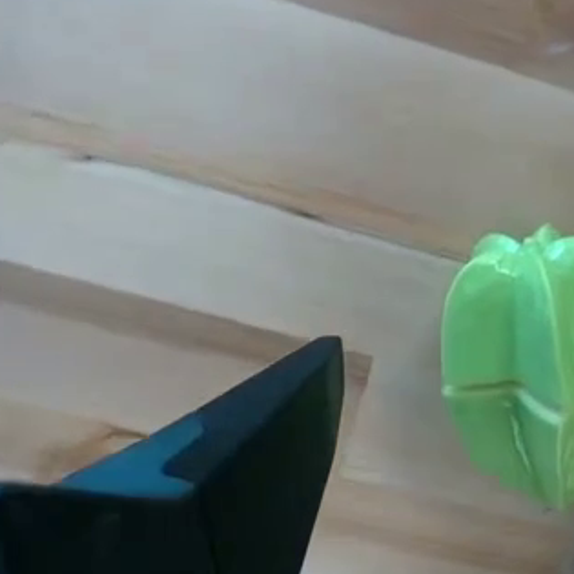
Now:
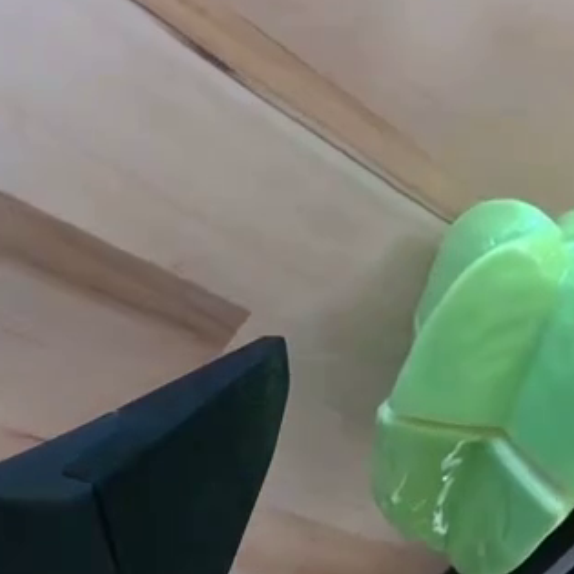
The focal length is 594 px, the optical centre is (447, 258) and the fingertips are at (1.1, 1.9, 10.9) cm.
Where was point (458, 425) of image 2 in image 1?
[489, 385]
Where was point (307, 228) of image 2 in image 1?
[388, 294]
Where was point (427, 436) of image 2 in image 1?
[480, 396]
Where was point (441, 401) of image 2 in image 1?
[472, 371]
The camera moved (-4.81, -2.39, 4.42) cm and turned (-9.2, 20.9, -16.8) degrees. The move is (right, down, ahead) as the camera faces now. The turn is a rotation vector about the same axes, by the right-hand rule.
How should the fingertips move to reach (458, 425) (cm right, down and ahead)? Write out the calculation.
In image 1: (489, 385)
Lens distortion: small
Without the rotation = (489, 385) rotated by (9.2, -20.9, 16.8) degrees = (245, 266)
Parallax in x = 245 − 458 = -213 px
Pixels from centre = 245 − 447 = -202 px
Depth = (focal length × move right − pixels from centre × move ahead) / parallax = (594 × (-4.81) − (-202) × 4.42) / (-213) = (-2857.14 − (-892.84)) / (-213) = -1964.3 / (-213) = 9.2 cm
Right of the camera = (x − centre x) × depth / focal length = (458 − 447) × 9.2 / 594 = 0.2 cm
Down from the camera = (y − centre y) × depth / focal length = (425 − 258) × 9.2 / 594 = 2.6 cm
Offset = (right, down, depth) − fingertips = (0.2, 2.6, 9.2) − (1.1, 1.9, 10.9) = (-0.9, 0.7, -1.7) cm
Would closing now pinch that exact spot? yes
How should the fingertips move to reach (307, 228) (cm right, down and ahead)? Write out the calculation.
In image 1: (388, 294)
Lens distortion: small
Without the rotation = (388, 294) rotated by (9.2, -20.9, 16.8) degrees = (157, 142)
Parallax in x = 157 − 307 = -150 px
Pixels from centre = 157 − 447 = -290 px
Depth = (focal length × move right − pixels from centre × move ahead) / parallax = (594 × (-4.81) − (-290) × 4.42) / (-150) = (-2857.14 − (-1281.8)) / (-150) = -1575.34 / (-150) = 10.5 cm
Right of the camera = (x − centre x) × depth / focal length = (307 − 447) × 10.5 / 594 = -2.5 cm
Down from the camera = (y − centre y) × depth / focal length = (228 − 258) × 10.5 / 594 = -0.5 cm
Offset = (right, down, depth) − fingertips = (-2.5, -0.5, 10.5) − (1.1, 1.9, 10.9) = (-3.6, -2.4, -0.4) cm
Would closing now pinch that exact spot? no
